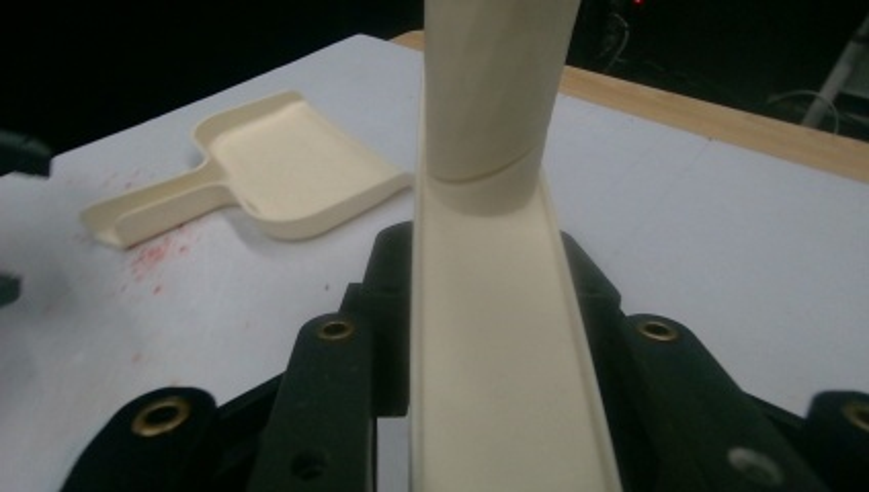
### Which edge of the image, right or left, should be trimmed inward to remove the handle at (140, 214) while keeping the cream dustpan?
Left

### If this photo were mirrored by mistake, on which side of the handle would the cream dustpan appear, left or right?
Left

